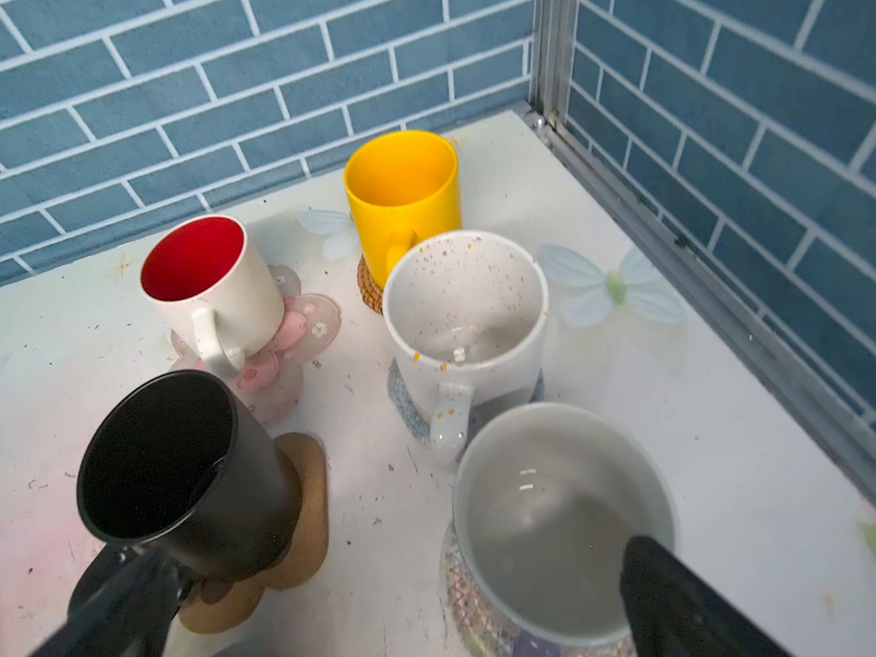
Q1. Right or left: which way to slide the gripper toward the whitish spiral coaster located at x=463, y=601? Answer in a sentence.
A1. For the whitish spiral coaster located at x=463, y=601, it's right.

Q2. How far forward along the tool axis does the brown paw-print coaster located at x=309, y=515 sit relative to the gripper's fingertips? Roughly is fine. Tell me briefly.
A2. About 5 in.

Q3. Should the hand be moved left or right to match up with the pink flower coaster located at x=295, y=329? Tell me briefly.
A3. left

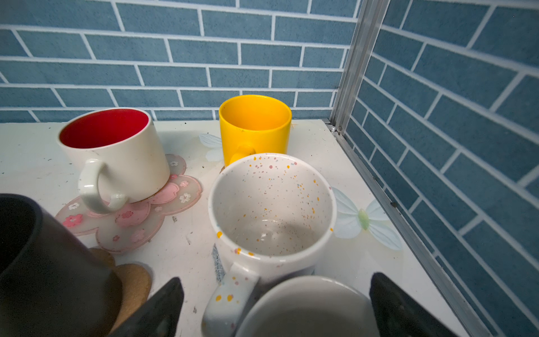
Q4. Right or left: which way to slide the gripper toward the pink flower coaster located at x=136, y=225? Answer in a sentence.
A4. For the pink flower coaster, it's left.

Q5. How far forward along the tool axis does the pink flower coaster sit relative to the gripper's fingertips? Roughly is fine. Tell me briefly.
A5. About 4 in.

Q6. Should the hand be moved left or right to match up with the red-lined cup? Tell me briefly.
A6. left

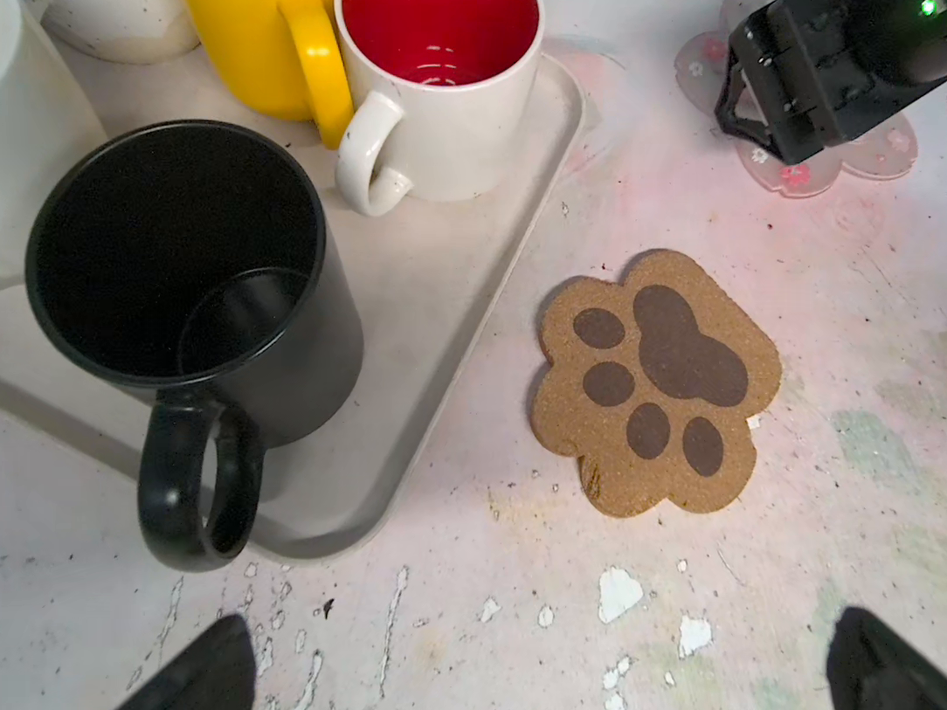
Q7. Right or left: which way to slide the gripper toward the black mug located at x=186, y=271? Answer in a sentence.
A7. For the black mug located at x=186, y=271, it's left.

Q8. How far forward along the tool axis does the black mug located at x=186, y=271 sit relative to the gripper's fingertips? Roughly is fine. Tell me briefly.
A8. About 6 in.

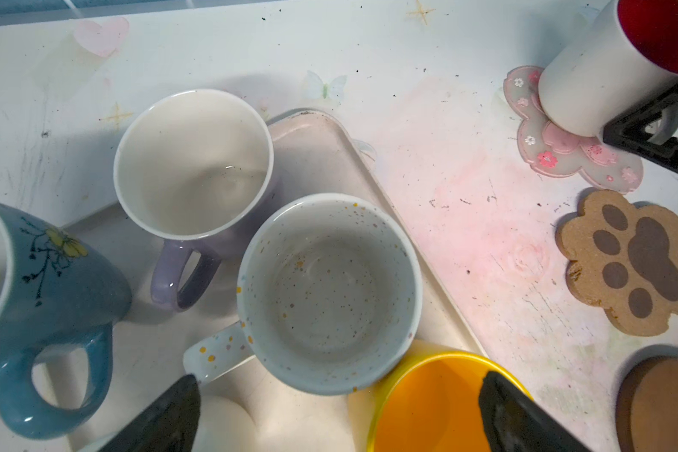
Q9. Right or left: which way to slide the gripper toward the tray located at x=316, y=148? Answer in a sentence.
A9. For the tray, it's left.

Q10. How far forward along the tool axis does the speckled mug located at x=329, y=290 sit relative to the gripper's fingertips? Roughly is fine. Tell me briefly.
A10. About 4 in.

